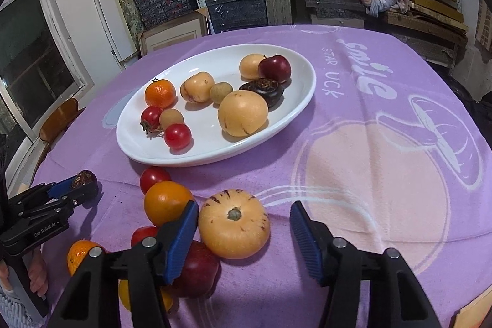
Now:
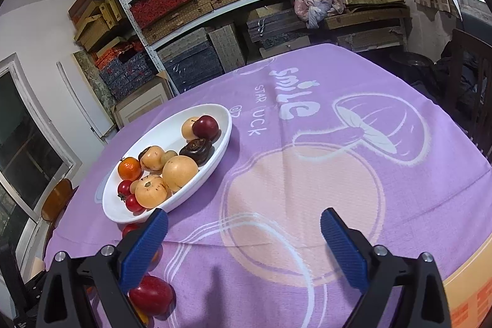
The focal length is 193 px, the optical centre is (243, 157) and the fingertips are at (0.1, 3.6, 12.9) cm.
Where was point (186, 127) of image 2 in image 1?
[247, 62]
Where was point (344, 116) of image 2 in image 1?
[420, 115]
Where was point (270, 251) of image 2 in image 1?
[369, 242]
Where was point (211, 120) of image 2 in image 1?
[286, 63]
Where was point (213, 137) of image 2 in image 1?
[283, 83]
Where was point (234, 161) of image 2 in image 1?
[309, 118]
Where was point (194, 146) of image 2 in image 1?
[263, 85]
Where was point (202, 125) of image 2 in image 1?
[275, 65]
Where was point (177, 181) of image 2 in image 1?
[244, 122]
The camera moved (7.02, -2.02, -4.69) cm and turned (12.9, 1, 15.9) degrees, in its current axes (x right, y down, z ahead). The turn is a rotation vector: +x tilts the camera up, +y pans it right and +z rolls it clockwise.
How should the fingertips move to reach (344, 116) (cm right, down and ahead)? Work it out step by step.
Match in image 1: (420, 115)
Lens distortion: too large to triangulate
Depth by eye ~ 22.7 cm
Right of the camera ~ 13.4 cm
Down from the camera ~ -5.4 cm
From the fingertips = (right, down, depth) - fingertips = (13.4, -5.4, 22.7) - (0.1, 3.6, 12.9) = (13.3, -9.0, 9.8) cm
Between the fingers? no
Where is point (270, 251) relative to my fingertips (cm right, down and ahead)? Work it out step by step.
Match in image 1: (369, 242)
Lens distortion: too large to triangulate
Depth by eye ~ 14.3 cm
Right of the camera ~ 2.2 cm
Down from the camera ~ 7.7 cm
From the fingertips = (right, down, depth) - fingertips = (2.2, 7.7, 14.3) - (0.1, 3.6, 12.9) = (2.1, 4.1, 1.4) cm
Between the fingers? no
